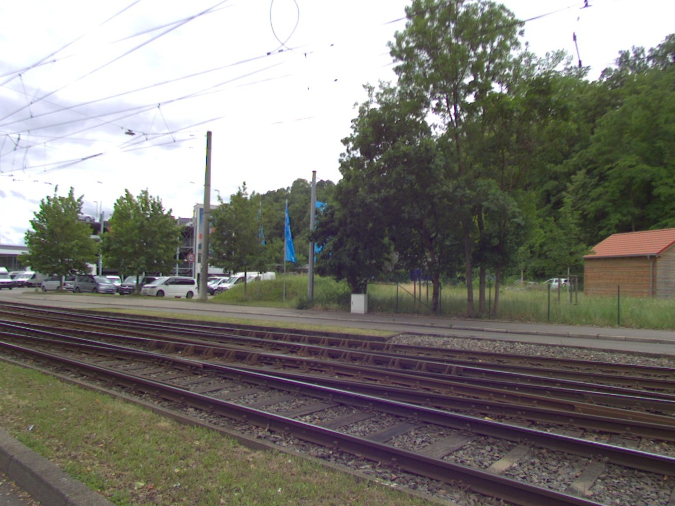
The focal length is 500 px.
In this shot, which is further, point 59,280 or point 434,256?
point 59,280

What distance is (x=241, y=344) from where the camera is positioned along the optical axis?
41.2 feet

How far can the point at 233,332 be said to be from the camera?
1588 cm

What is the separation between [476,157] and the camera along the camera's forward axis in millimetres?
23526

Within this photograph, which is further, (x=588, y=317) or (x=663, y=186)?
(x=663, y=186)

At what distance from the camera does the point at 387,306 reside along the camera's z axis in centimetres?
2772

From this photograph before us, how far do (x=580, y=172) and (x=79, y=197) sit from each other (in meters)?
52.2

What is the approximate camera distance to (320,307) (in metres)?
28.0

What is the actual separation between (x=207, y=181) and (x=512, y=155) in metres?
20.2

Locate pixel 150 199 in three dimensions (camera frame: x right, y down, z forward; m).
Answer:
(-15.07, -4.21, 40.46)

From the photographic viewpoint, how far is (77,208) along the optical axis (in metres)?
47.7

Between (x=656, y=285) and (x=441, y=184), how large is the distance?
60.8 feet

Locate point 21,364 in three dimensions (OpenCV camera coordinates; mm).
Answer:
(-5951, 2048, 9379)

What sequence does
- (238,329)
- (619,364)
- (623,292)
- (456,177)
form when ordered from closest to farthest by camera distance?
1. (619,364)
2. (238,329)
3. (456,177)
4. (623,292)

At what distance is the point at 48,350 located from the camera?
1099 centimetres

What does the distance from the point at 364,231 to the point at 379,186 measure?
4.56 m

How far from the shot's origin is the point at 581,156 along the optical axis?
197 ft

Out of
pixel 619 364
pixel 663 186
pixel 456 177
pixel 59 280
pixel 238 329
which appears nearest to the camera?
pixel 619 364

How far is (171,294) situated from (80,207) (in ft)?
42.5

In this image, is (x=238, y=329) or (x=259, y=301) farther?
(x=259, y=301)

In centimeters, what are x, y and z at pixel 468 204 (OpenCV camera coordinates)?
(576, -208, 2232)

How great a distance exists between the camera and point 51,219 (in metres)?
45.4

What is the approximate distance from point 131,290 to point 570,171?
51.7 meters
